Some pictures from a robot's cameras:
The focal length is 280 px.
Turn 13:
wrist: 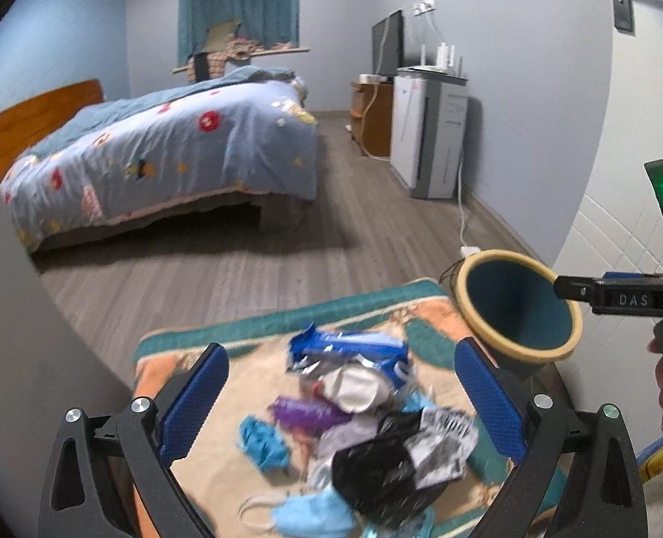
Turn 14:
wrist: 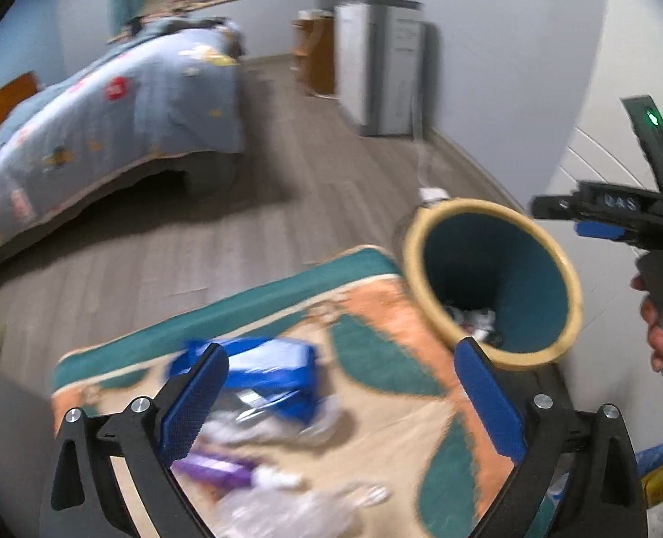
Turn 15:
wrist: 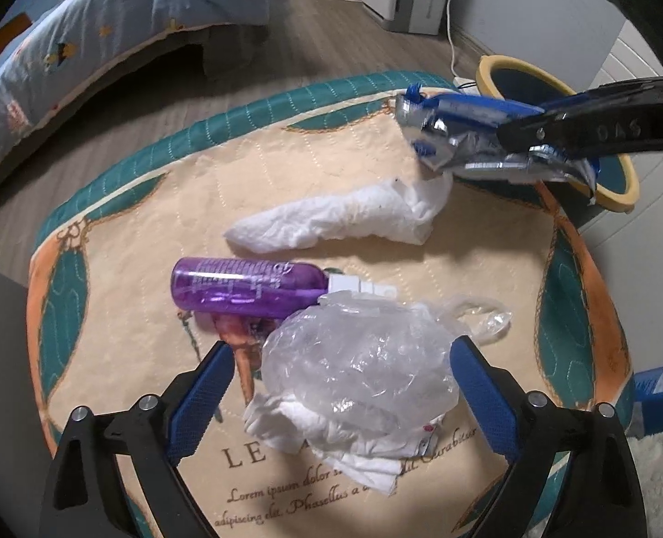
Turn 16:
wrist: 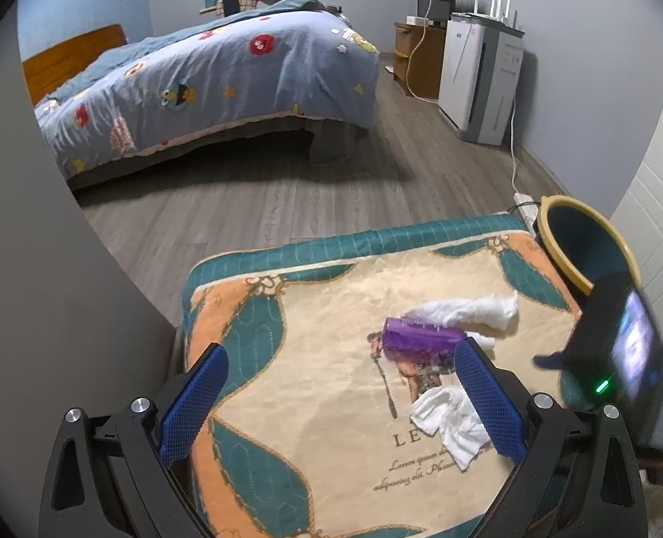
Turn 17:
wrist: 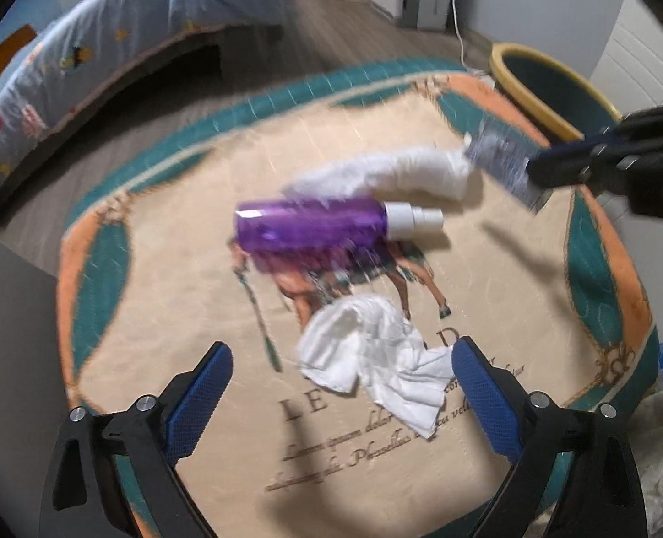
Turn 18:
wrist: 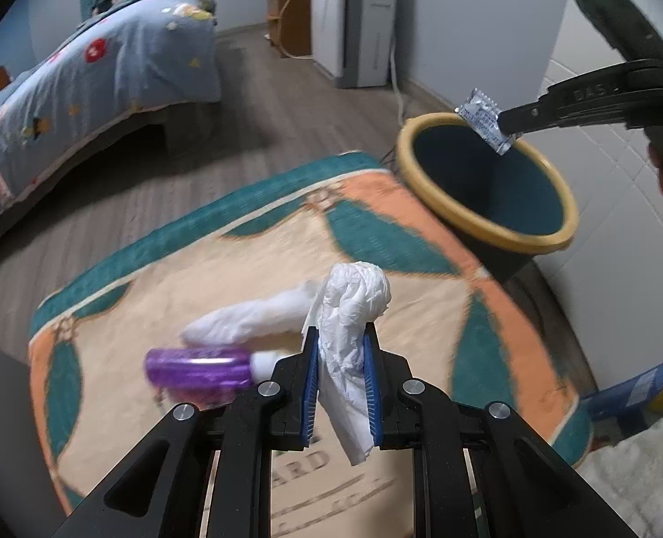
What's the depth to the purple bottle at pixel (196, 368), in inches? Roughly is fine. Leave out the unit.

7

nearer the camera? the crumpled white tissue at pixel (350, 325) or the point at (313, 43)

crumpled white tissue at pixel (350, 325)

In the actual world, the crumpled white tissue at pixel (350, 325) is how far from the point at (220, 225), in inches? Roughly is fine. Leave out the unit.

8

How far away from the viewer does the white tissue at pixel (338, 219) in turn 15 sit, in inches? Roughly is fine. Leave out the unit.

6

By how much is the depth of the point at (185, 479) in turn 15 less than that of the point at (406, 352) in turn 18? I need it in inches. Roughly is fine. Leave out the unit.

3

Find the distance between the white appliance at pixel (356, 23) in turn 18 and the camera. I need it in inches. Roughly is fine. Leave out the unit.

29

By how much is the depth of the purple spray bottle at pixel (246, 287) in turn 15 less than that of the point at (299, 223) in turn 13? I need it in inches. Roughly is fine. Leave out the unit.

37

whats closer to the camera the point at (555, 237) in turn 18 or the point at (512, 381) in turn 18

point at (512, 381) in turn 18

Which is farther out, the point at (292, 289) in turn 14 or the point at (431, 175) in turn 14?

point at (431, 175) in turn 14

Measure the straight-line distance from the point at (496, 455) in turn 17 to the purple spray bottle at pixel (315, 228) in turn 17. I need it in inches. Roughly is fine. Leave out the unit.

7

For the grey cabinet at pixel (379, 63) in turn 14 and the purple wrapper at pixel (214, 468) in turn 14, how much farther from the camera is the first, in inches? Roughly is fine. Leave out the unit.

25

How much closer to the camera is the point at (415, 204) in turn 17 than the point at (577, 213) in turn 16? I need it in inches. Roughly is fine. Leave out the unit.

9

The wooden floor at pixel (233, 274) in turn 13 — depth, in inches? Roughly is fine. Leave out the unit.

34

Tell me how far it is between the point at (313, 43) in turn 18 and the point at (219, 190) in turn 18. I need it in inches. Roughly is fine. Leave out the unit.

39

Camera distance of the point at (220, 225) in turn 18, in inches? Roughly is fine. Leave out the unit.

10

